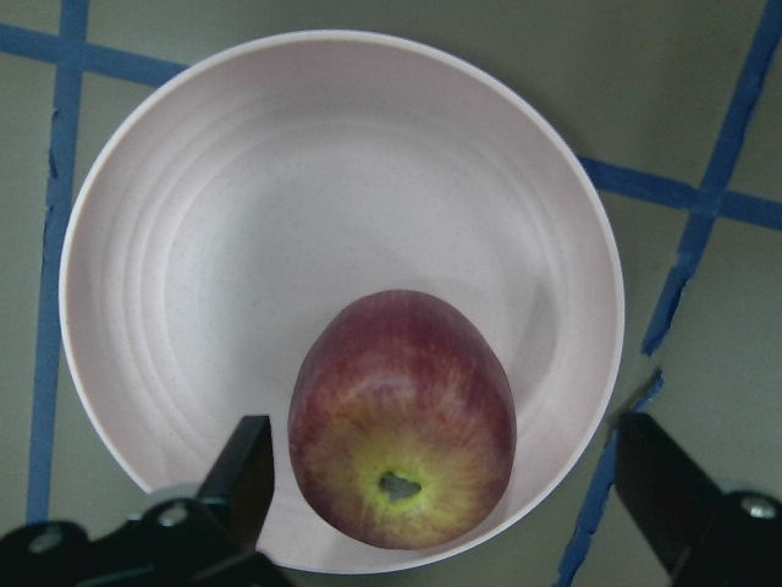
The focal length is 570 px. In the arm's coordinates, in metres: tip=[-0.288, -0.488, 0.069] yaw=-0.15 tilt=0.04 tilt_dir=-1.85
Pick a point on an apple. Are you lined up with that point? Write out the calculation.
Apple: at (403, 415)
Spot straight below the gripper: (442, 430)
Error right in the image ≈ -0.011 m
Error up in the image ≈ 0.004 m
Image right, in the arm's axes = (cos(yaw), sin(yaw)) = (cos(-0.15), sin(-0.15)) = (0.989, -0.149)
Image up, in the arm's axes = (-sin(yaw), cos(yaw)) = (0.149, 0.989)
Move = error right × image right + error up × image up = -0.011 × (0.989, -0.149) + 0.004 × (0.149, 0.989) = (-0.010, 0.006) m
Goal = tip + move = (-0.288, -0.488) + (-0.010, 0.006) = (-0.298, -0.482) m
Length of the move = √((-0.010)² + 0.006²) = 0.012 m
Lined up (within 0.02 m)? 0.012 < 0.02, so yes
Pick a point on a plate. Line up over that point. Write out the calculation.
Plate: at (313, 170)
Spot straight below the gripper: (442, 430)
Error right in the image ≈ -0.044 m
Error up in the image ≈ 0.069 m
Image right, in the arm's axes = (cos(yaw), sin(yaw)) = (cos(-0.15), sin(-0.15)) = (0.989, -0.149)
Image up, in the arm's axes = (-sin(yaw), cos(yaw)) = (0.149, 0.989)
Move = error right × image right + error up × image up = -0.044 × (0.989, -0.149) + 0.069 × (0.149, 0.989) = (-0.033, 0.075) m
Goal = tip + move = (-0.288, -0.488) + (-0.033, 0.075) = (-0.321, -0.413) m
Length of the move = √((-0.033)² + 0.075²) = 0.082 m
Already lined up (within 0.02 m)? 0.082 ≥ 0.02, so no
